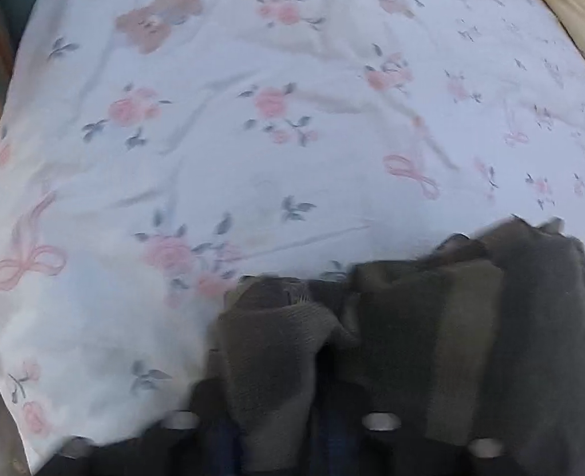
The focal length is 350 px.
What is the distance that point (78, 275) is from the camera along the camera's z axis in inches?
5.78

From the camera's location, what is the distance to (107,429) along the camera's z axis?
13.4cm

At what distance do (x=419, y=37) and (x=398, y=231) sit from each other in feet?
0.599

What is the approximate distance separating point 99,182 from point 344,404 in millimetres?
151

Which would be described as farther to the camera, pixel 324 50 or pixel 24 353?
pixel 324 50

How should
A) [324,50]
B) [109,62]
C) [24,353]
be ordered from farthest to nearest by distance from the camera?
1. [324,50]
2. [109,62]
3. [24,353]

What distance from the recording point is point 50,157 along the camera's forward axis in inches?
6.05

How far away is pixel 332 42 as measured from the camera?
0.743 ft

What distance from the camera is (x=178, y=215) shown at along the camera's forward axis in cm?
16.9

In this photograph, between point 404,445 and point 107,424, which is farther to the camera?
point 107,424

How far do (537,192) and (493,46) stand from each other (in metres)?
0.164

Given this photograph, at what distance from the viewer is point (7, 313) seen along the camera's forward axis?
5.33 inches

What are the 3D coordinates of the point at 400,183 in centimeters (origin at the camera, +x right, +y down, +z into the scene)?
(6.8, -3.5, 21.4)

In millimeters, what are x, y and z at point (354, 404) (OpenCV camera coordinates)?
(17, 43, 85)

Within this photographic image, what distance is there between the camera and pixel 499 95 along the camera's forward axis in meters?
0.271

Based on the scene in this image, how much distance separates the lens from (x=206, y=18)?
0.654 feet

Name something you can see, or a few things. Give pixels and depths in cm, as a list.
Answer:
- bed (273,126): 20.0 cm

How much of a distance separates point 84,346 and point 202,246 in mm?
78
